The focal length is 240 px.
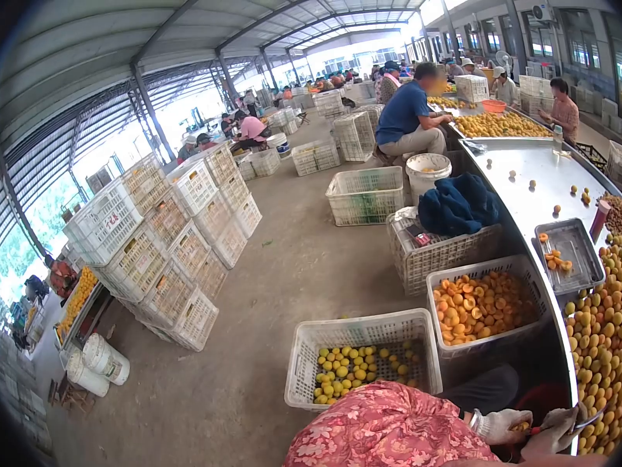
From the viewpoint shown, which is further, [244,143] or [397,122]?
[244,143]

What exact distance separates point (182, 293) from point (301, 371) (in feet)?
2.73

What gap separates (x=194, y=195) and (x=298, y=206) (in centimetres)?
93.8

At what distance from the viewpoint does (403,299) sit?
1100 mm

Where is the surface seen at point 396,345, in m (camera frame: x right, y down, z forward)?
(0.377, 0.507, 0.942)

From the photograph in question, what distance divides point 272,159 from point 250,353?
2405mm

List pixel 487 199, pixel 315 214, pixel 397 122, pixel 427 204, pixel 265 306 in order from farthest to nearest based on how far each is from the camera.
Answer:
1. pixel 315 214
2. pixel 397 122
3. pixel 265 306
4. pixel 427 204
5. pixel 487 199

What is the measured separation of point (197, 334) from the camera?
1.24m

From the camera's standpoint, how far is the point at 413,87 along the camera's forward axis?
1.38 m

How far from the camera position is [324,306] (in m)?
1.26

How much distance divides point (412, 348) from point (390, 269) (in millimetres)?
474

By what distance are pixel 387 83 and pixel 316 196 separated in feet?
5.63

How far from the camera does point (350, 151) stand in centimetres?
243.5

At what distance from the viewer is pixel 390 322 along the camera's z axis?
82.5 cm

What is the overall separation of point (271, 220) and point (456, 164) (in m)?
1.66

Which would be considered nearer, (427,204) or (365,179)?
(427,204)

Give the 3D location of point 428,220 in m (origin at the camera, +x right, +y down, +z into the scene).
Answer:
(0.508, -0.057, 0.946)

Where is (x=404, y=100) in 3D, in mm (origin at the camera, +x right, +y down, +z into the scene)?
(678, -983, 1462)

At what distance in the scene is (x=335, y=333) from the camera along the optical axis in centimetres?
91.6

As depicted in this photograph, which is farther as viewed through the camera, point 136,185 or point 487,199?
point 136,185

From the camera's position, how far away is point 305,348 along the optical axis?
911mm

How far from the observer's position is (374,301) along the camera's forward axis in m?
1.15

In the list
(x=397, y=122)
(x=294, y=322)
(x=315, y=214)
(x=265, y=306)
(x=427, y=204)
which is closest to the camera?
(x=427, y=204)
